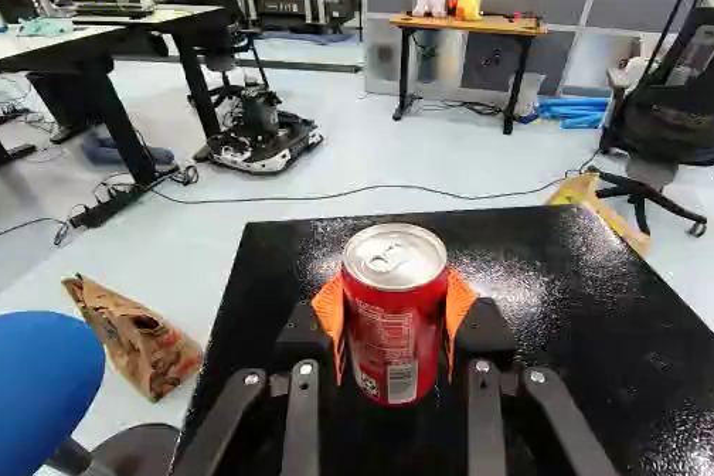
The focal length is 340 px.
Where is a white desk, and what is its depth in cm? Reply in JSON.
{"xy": [10, 50], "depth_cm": 108.2}
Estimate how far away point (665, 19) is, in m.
2.414
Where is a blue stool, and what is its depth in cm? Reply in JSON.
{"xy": [6, 401], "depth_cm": 42.2}
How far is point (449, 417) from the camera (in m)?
0.255
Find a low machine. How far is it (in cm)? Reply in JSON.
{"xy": [267, 133], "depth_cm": 205.1}
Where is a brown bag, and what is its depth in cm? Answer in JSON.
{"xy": [138, 336], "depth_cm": 86.9}
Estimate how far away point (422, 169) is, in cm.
214.3
